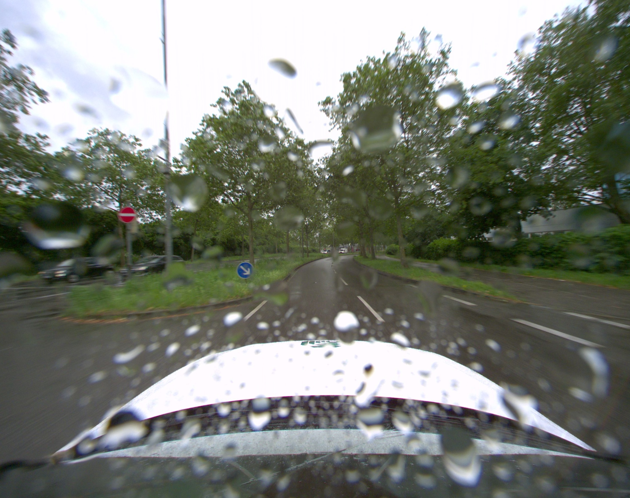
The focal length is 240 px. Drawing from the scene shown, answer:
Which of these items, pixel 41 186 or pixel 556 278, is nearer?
pixel 556 278

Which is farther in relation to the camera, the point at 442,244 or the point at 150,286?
the point at 442,244

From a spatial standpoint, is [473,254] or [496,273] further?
[473,254]

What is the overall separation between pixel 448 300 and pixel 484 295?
6.93 feet

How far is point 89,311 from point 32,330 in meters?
1.06

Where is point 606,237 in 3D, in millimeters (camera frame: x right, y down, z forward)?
(14049, -544, 11404)

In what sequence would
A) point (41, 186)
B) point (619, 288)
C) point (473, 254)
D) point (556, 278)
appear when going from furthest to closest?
point (473, 254)
point (41, 186)
point (556, 278)
point (619, 288)

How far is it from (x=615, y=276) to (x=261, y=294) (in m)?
14.0

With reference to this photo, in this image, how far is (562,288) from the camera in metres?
8.65

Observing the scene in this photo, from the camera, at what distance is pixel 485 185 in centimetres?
1682

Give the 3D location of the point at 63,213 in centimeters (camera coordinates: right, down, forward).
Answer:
(-2126, -295, 2050)

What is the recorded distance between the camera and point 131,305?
21.4 ft

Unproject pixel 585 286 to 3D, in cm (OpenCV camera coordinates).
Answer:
(1001, 138, 876)

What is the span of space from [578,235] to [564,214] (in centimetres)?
2116

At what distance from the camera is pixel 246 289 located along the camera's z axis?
27.9 ft

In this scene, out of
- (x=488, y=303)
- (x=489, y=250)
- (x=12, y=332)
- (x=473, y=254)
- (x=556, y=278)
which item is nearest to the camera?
(x=12, y=332)

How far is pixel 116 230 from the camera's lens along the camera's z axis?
88.8ft

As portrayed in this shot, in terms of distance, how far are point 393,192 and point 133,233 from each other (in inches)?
1160

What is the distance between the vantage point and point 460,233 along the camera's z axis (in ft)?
78.3

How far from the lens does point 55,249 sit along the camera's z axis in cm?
2217

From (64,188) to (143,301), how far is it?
1992 cm

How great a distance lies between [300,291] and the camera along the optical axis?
8.99 metres

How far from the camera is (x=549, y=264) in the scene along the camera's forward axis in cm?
1494
